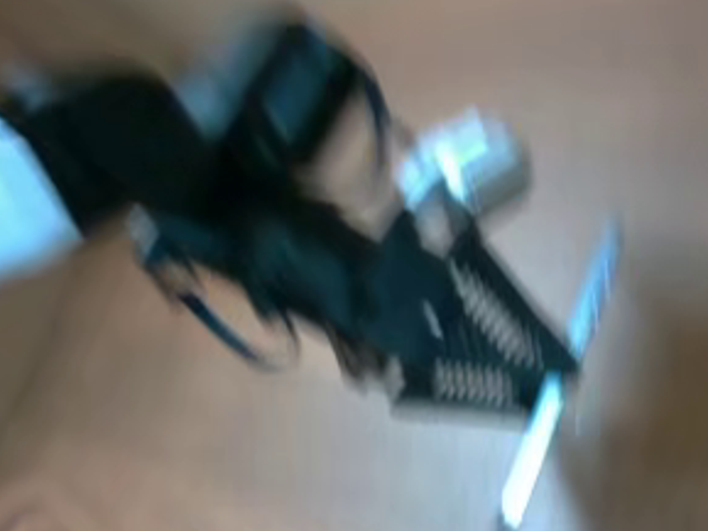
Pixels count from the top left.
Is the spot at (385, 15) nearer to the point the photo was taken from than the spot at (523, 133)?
Nope.
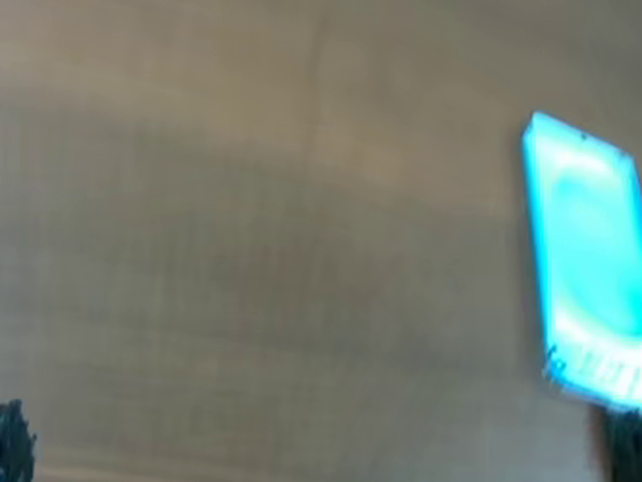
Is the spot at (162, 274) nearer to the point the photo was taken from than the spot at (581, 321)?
Yep.
